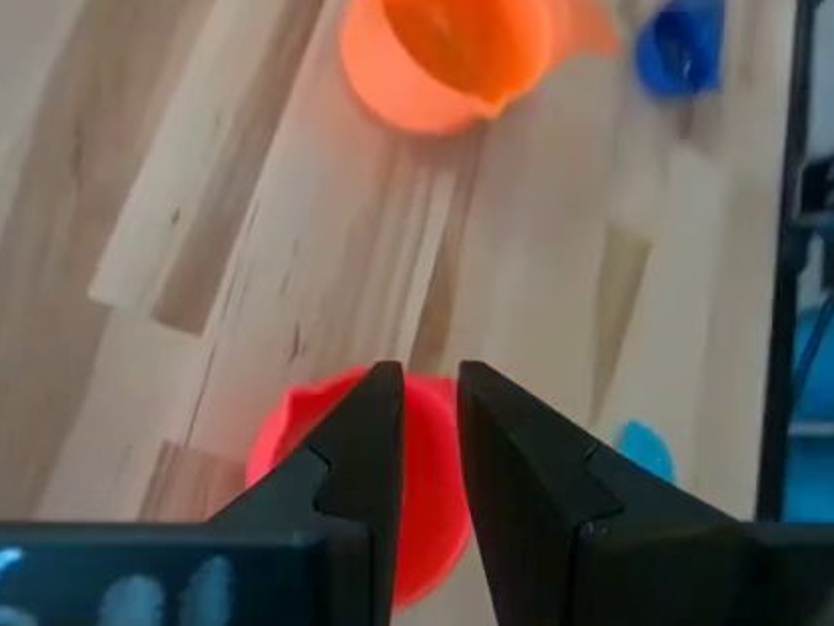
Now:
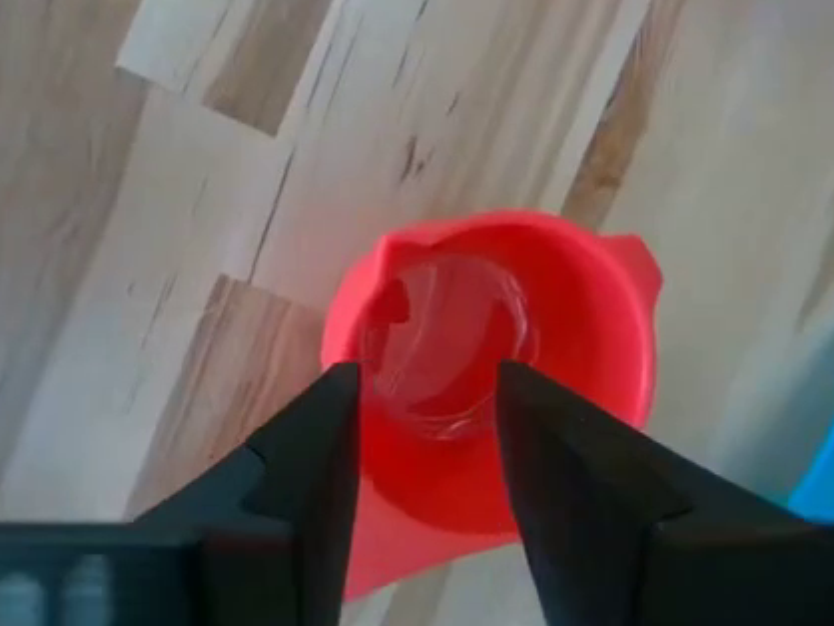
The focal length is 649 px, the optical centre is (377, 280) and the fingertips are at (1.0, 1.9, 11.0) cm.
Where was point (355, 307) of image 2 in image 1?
[268, 451]
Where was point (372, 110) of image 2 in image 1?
[267, 313]
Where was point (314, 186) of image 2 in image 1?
[231, 369]
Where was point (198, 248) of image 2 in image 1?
[148, 422]
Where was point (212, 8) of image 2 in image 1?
[154, 254]
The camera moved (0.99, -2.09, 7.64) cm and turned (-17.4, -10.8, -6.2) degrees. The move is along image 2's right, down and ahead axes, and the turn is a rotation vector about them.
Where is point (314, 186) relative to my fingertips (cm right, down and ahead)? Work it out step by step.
In image 1: (231, 369)
Lens distortion: small
Without the rotation = (231, 369) rotated by (17.4, 10.8, 6.2) degrees = (358, 161)
Disparity in x = 358 − 314 = 44 px
Pixels from centre = 358 − 377 = -19 px
Depth = (focal length × move right − pixels from centre × move ahead) ÷ disparity = (649 × 0.99 − (-19) × 7.64) ÷ 44 = (642.51 − (-145.16)) ÷ 44 = 787.67 ÷ 44 = 17.9 cm
Right of the camera = (x − centre x) × depth ÷ focal length = (314 − 377) × 17.9 ÷ 649 = -1.7 cm
Down from the camera = (y − centre y) × depth ÷ focal length = (186 − 280) × 17.9 ÷ 649 = -2.6 cm
Offset = (right, down, depth) − fingertips = (-1.7, -2.6, 17.9) − (1.0, 1.9, 11.0) = (-2.7, -4.5, 6.9) cm
Would the fingertips close on that exact spot? no
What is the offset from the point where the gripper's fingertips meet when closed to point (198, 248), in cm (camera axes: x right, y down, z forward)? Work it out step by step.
In image 1: (148, 422)
Lens distortion: small
Without the rotation = (148, 422) rotated by (17.4, 10.8, 6.2) degrees = (279, 203)
Disparity in x = 279 − 198 = 81 px
Pixels from centre = 279 − 377 = -98 px
Depth = (focal length × move right − pixels from centre × move ahead) ÷ disparity = (649 × 0.99 − (-98) × 7.64) ÷ 81 = (642.51 − (-748.72)) ÷ 81 = 1391.23 ÷ 81 = 17.2 cm
Right of the camera = (x − centre x) × depth ÷ focal length = (198 − 377) × 17.2 ÷ 649 = -4.7 cm
Down from the camera = (y − centre y) × depth ÷ focal length = (248 − 280) × 17.2 ÷ 649 = -0.8 cm
Offset = (right, down, depth) − fingertips = (-4.7, -0.8, 17.2) − (1.0, 1.9, 11.0) = (-5.7, -2.7, 6.2) cm
Would the fingertips close on that exact spot? no
